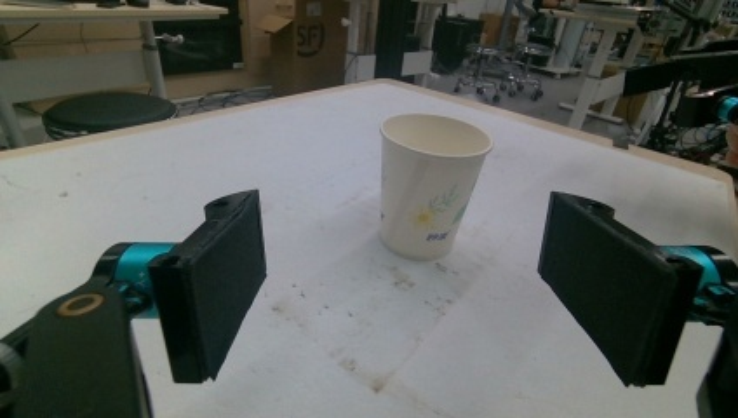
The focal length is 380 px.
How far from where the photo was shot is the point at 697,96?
0.306 m

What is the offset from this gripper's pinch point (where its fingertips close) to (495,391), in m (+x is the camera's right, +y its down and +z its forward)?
(0.050, 0.078, 0.063)

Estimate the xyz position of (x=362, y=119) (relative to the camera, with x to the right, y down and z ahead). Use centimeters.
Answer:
(-0.8, -11.7, 49.4)

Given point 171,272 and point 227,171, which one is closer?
point 171,272

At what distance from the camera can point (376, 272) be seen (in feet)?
0.787

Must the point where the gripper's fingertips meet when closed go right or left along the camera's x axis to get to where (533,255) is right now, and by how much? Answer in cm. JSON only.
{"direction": "right", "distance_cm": 10.9}

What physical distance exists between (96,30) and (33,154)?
5.914ft

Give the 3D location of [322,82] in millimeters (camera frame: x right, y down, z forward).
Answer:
(-334, -908, 2724)

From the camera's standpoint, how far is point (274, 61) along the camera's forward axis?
2.641m

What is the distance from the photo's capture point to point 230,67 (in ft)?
8.859

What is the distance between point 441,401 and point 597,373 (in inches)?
3.40

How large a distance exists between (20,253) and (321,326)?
0.189 metres

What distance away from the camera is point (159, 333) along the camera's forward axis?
18.7cm

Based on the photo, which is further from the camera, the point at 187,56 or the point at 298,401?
the point at 187,56

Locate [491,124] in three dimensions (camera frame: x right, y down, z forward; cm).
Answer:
(17.3, -11.9, 53.2)

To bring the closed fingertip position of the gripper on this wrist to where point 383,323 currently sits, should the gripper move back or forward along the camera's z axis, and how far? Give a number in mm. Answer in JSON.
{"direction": "forward", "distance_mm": 92}

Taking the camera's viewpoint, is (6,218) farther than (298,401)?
Yes

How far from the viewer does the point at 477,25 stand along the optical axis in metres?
4.425

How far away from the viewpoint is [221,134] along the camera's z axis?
1.327 feet

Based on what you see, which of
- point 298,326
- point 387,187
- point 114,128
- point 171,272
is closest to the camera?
point 171,272

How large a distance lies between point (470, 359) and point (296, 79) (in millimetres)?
2627

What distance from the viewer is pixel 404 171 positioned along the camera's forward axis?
8.65 inches

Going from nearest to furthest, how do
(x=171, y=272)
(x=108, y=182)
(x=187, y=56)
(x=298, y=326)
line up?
(x=171, y=272)
(x=298, y=326)
(x=108, y=182)
(x=187, y=56)

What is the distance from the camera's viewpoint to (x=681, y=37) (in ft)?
4.586

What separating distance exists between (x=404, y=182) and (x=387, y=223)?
0.134 ft

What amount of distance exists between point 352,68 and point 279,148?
2049mm

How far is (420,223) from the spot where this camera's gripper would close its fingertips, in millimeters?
126
